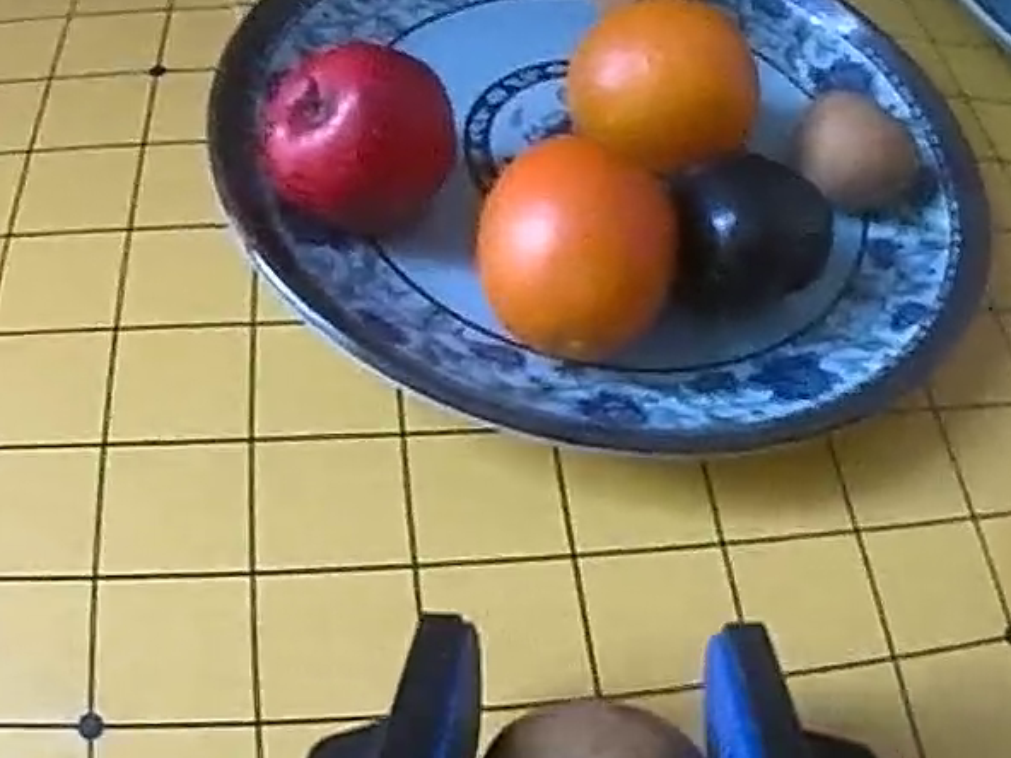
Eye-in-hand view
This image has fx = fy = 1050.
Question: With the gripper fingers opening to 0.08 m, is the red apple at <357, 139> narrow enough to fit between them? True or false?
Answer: True.

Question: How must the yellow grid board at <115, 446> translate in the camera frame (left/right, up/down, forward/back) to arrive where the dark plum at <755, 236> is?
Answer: Right: 0.099 m; up: 0.033 m; forward: 0.013 m.

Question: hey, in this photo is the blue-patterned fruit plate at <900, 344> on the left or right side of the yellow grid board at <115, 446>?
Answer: Right.

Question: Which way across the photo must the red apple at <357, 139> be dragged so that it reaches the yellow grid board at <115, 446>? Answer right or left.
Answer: Left.

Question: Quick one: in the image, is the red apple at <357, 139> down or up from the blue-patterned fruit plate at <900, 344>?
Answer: Up.

